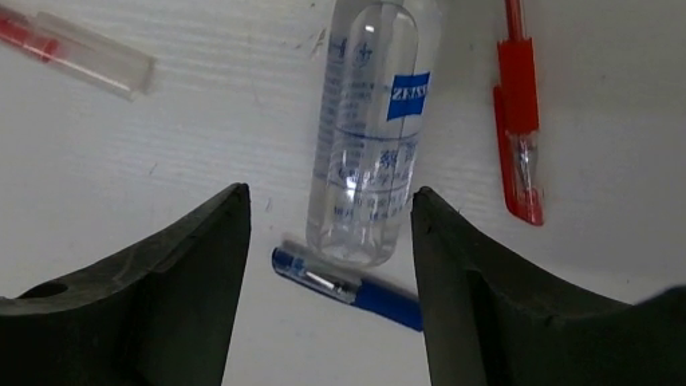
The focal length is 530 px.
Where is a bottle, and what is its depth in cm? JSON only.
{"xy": [378, 94], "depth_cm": 14.7}
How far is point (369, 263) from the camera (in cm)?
18.0
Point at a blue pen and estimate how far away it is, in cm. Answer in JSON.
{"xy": [371, 295], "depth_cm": 20.4}
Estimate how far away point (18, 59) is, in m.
0.188
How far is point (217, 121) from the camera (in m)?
0.187
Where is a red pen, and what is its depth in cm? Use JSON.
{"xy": [508, 42], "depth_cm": 15.9}
